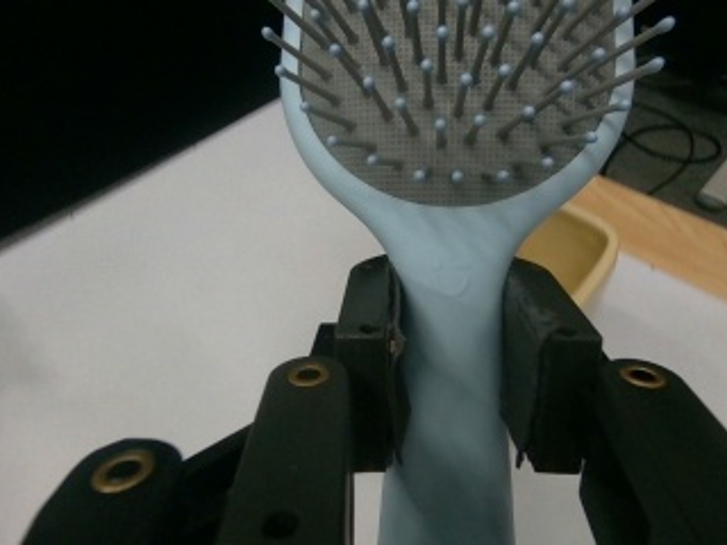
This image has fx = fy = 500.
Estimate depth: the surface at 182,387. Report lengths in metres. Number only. 0.318
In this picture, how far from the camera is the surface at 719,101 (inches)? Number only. 59.9
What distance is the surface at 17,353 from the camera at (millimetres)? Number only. 348
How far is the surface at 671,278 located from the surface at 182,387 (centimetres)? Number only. 33.9
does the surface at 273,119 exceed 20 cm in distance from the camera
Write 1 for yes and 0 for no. 1
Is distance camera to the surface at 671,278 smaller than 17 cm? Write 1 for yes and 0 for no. 0
